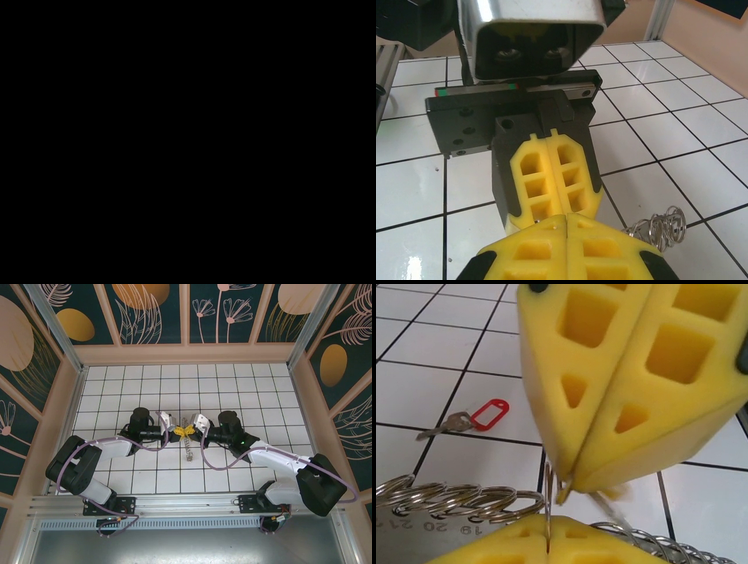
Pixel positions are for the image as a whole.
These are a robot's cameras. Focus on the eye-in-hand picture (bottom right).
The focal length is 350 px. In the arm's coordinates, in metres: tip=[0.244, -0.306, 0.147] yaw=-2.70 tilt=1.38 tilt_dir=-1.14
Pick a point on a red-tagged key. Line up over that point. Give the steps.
Red-tagged key: pixel (473, 419)
Spot straight below the gripper: (548, 533)
Gap right in the picture ≈ -0.060 m
Gap up in the picture ≈ 0.202 m
Picture right, in the arm's axes = (cos(yaw), sin(yaw)) = (cos(-2.70), sin(-2.70)) = (-0.904, -0.427)
Picture up, in the arm's axes = (-sin(yaw), cos(yaw)) = (0.427, -0.904)
Move = gap right * picture right + gap up * picture up = -0.060 * (-0.904, -0.427) + 0.202 * (0.427, -0.904) = (0.140, -0.157) m
New position = tip + move = (0.244, -0.306) + (0.140, -0.157) = (0.384, -0.463) m
Length of the move = sqrt(0.140^2 + (-0.157)^2) = 0.210 m
Lined up before moving (within 0.02 m)? 0.210 >= 0.02, so no
